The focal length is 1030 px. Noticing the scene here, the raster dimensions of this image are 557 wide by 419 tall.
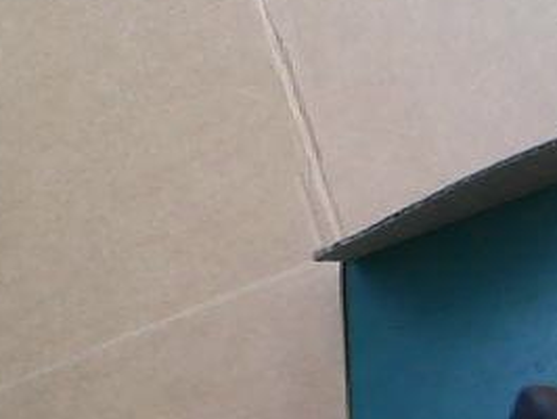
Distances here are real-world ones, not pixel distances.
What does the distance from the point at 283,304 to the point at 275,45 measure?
98mm

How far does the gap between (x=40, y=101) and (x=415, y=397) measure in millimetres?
194

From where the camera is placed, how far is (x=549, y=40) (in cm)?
35.3

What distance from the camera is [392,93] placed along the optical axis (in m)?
0.368

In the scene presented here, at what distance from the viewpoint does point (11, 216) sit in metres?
0.413

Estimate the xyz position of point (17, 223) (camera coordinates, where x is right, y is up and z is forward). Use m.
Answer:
(-0.106, -0.006, 0.412)

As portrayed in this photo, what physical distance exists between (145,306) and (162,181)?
0.048 metres

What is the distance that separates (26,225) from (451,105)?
0.567 feet

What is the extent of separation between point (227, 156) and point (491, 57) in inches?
3.89

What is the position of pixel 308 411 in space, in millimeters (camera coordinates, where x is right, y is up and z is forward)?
(10, -68, 351)

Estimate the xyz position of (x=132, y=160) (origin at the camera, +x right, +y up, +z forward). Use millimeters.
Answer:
(-57, 19, 399)

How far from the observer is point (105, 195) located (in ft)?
1.312

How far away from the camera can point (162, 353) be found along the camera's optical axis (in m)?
0.376

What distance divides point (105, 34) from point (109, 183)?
64 mm

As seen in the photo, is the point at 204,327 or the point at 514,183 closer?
the point at 514,183

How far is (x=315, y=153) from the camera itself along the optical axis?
1.222 ft

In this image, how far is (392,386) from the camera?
0.344 metres

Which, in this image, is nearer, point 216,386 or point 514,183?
point 514,183

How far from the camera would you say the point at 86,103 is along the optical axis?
1.355 feet

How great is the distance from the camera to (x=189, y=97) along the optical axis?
1.300 feet
